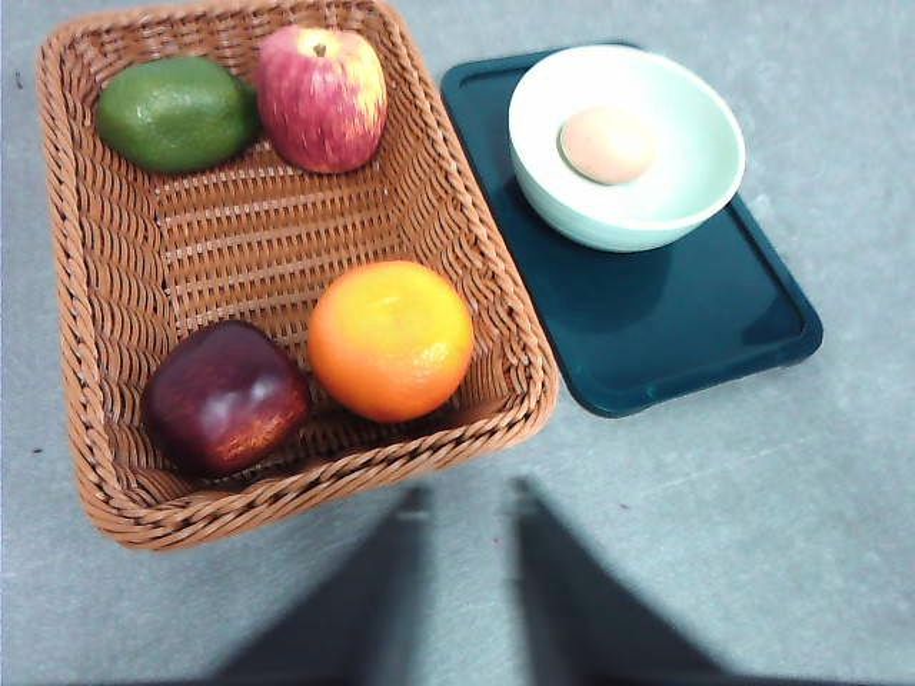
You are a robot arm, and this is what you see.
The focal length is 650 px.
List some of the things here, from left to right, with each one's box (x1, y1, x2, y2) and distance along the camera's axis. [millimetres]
1. brown wicker basket: [37, 0, 558, 549], 334 mm
2. green avocado: [96, 56, 260, 173], 337 mm
3. red apple: [142, 320, 309, 477], 258 mm
4. red apple: [256, 26, 387, 173], 333 mm
5. orange fruit: [307, 262, 473, 422], 277 mm
6. dark blue tray: [442, 51, 822, 417], 376 mm
7. light green bowl: [509, 46, 746, 252], 396 mm
8. brown egg: [559, 107, 656, 184], 427 mm

